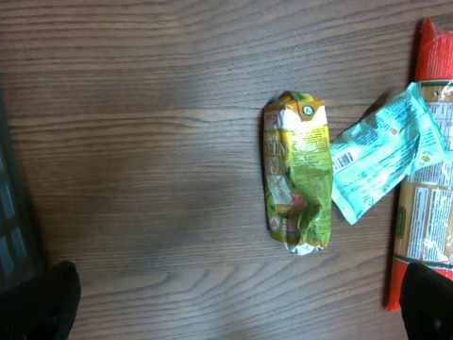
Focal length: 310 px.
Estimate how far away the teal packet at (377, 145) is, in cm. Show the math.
Real span ≈ 6.8 cm
Edge pixels: (361, 121), (401, 180)
Span in the image = √((401 − 361)² + (180 − 121)²) = 71 px
Distance = focal length × real span / span in the image = 310 × 6.8 / 71 = 29.7 cm
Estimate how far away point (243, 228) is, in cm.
31.7
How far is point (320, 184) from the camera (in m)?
0.26
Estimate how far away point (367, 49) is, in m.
0.31
